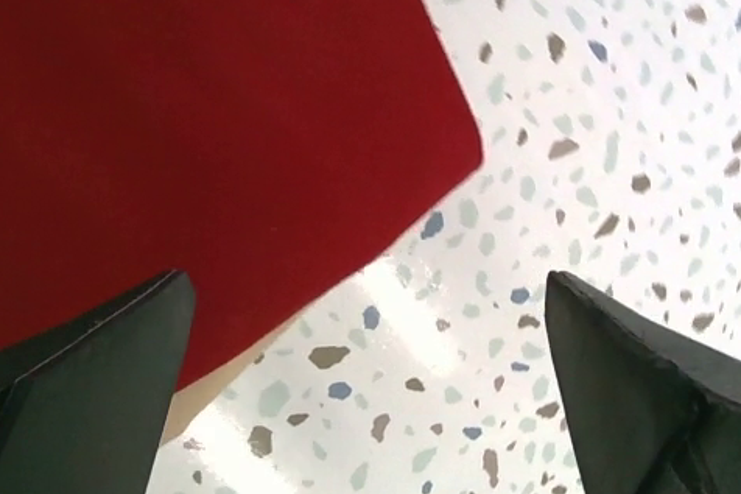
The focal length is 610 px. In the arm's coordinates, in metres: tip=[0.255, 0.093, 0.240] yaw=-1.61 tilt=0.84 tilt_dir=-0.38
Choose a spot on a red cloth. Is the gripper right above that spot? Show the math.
Red cloth: pixel (168, 59)
Going straight down, the gripper lands at: (269, 218)
Gap right in the image ≈ -0.042 m
Gap up in the image ≈ 0.070 m
Image right, in the arm's axes = (cos(yaw), sin(yaw)) = (cos(-1.61), sin(-1.61)) = (-0.039, -0.999)
Image up, in the arm's axes = (-sin(yaw), cos(yaw)) = (0.999, -0.039)
Move = gap right × image right + gap up × image up = -0.042 × (-0.039, -0.999) + 0.070 × (0.999, -0.039) = (0.072, 0.039) m
Target = tip + move = (0.255, 0.093) + (0.072, 0.039) = (0.327, 0.132) m
Length of the move = √(0.072² + 0.039²) = 0.082 m
Lined up (within 0.02 m)? 0.082 ≥ 0.02, so no
